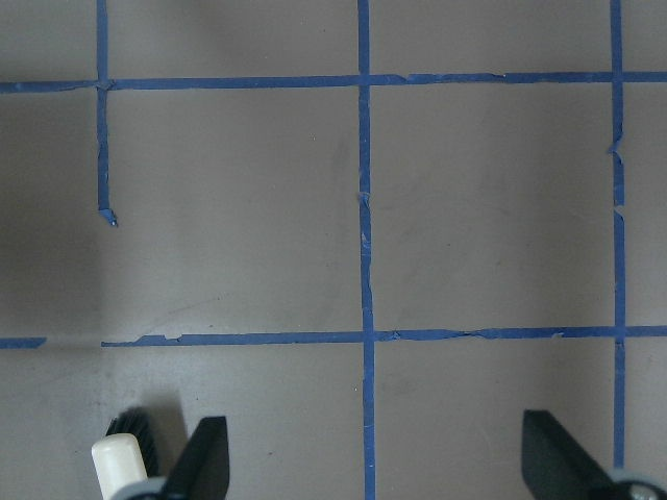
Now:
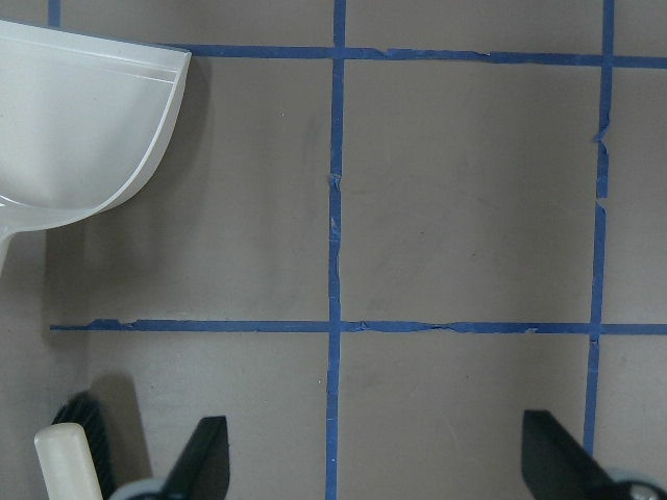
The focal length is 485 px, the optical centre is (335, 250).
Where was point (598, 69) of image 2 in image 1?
[609, 85]
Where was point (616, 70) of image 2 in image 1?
[626, 85]
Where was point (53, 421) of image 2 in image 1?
[106, 433]
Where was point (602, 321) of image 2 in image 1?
[626, 324]
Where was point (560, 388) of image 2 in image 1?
[588, 390]
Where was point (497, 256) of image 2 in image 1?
[521, 265]
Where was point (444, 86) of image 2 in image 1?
[464, 107]
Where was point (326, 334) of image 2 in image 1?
[361, 344]
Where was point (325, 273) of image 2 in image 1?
[358, 285]
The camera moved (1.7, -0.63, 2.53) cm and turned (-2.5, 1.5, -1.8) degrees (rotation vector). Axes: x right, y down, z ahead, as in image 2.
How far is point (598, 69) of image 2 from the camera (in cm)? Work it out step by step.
Match in image 1: (609, 85)
Lens distortion: small
Corrected for the turn = (609, 85) rotated by (2.5, -1.5, 1.8) degrees = (602, 72)
Parallax in x = 602 − 598 = 4 px, too small to triangulate
Estimated depth ≈ 42.5 cm
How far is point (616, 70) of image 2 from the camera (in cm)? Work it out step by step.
Match in image 1: (626, 85)
Lens distortion: small
Corrected for the turn = (626, 85) rotated by (2.5, -1.5, 1.8) degrees = (619, 73)
Parallax in x = 619 − 616 = 3 px, too small to triangulate
Estimated depth ≈ 42.6 cm
